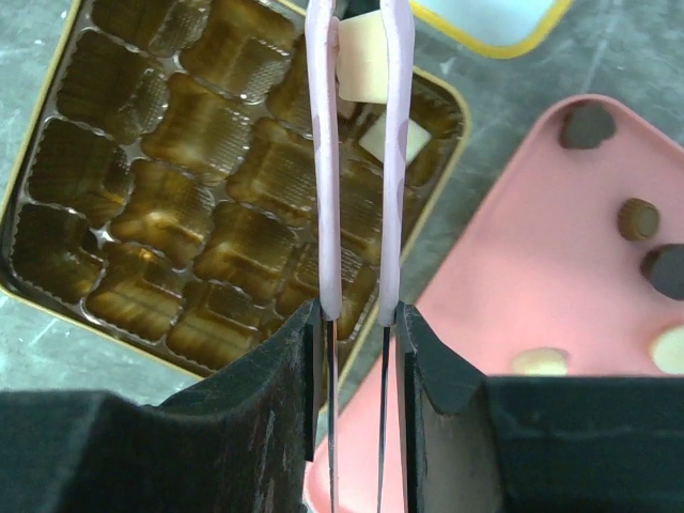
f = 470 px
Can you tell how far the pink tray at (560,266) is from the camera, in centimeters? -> 26.9 cm
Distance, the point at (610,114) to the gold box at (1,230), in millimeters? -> 311 mm
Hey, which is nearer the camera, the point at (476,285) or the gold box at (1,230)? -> the gold box at (1,230)
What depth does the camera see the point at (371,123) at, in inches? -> 8.9 in
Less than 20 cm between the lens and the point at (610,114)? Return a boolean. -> false
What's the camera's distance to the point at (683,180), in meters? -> 0.254 m
